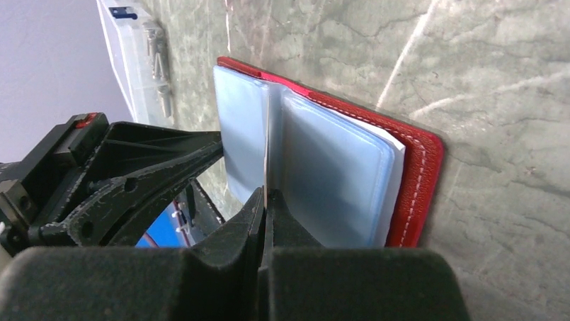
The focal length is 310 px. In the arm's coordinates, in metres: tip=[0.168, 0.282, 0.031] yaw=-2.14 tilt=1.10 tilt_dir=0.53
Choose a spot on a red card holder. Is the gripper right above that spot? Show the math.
Red card holder: pixel (423, 156)
Going straight down, the gripper lands at: (291, 187)
Offset right in the picture ≈ 0.063 m
Offset up in the picture ≈ 0.042 m
Picture right, in the arm's axes = (cos(yaw), sin(yaw)) = (cos(-2.14), sin(-2.14)) = (-0.539, -0.842)
Picture up, in the arm's axes = (-sin(yaw), cos(yaw)) = (0.842, -0.539)
Move = offset right · picture right + offset up · picture up = 0.063 · (-0.539, -0.842) + 0.042 · (0.842, -0.539) = (0.001, -0.076) m
Target = tip + move = (0.168, 0.282) + (0.001, -0.076) = (0.169, 0.206) m
Distance to move = √(0.001² + (-0.076)²) = 0.076 m
Lined up (within 0.02 m)? 0.076 ≥ 0.02, so no
